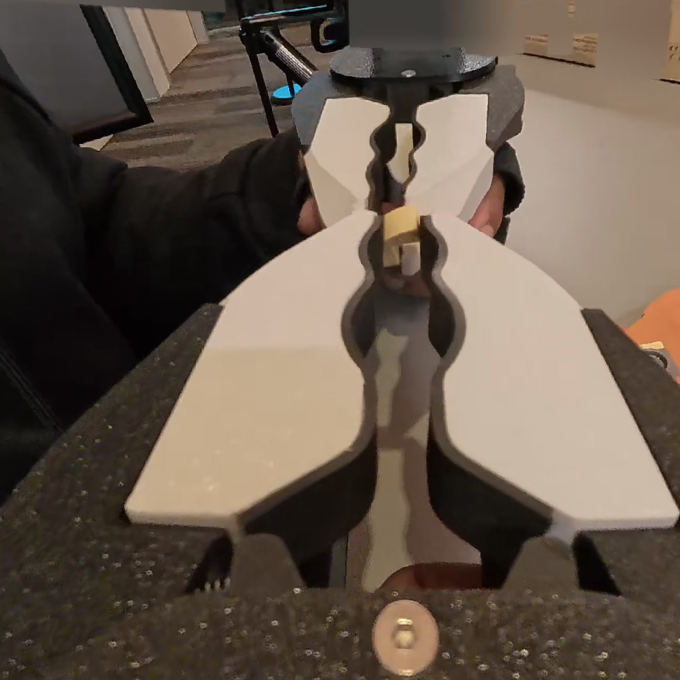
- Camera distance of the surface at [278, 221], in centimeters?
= 32.3
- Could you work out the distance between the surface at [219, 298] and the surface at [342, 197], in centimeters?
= 20.4
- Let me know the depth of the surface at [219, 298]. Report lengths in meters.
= 0.357
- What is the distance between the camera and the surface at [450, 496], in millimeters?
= 76
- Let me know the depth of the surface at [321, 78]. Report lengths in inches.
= 8.9
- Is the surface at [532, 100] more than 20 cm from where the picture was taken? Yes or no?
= yes
